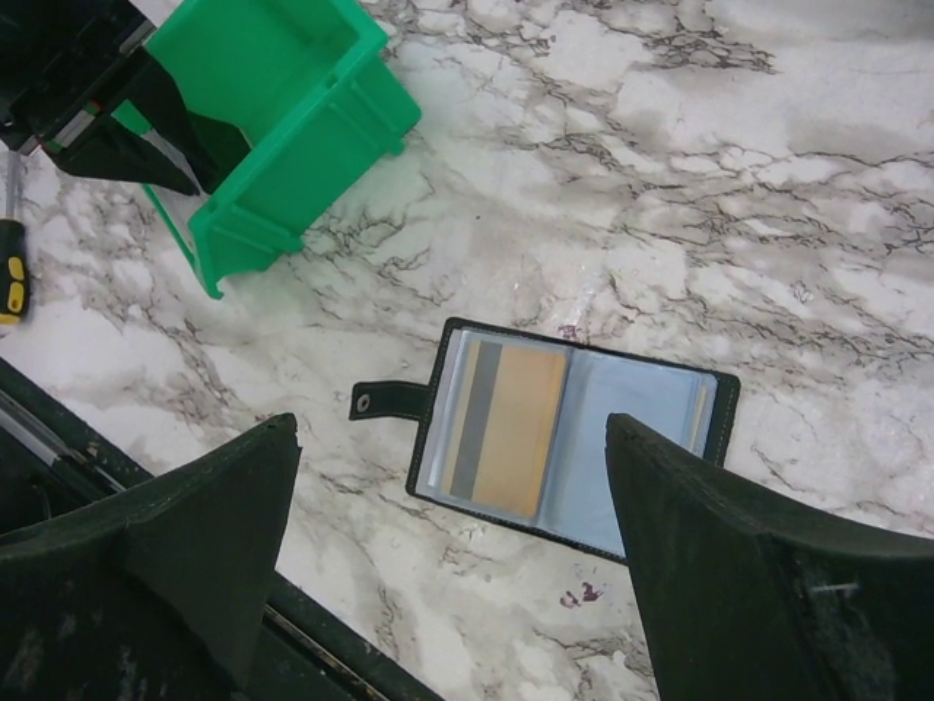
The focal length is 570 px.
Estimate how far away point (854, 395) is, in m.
0.265
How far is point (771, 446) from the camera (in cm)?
27.3
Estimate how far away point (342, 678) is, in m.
0.331
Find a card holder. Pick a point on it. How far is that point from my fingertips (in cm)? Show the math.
Where the fingertips would meet: pixel (449, 430), depth ~ 14.9 cm
Card holder: pixel (514, 408), depth ~ 30.4 cm
Ahead = object depth - fingertip depth = 30.4 - 14.9 = 15.5 cm
Right of the fingertips ~ 2.8 cm
Down from the fingertips ~ 0.9 cm
Distance = sqrt(ahead**2 + right**2 + down**2) = sqrt(15.5**2 + 2.8**2 + 0.9**2) = 15.8 cm
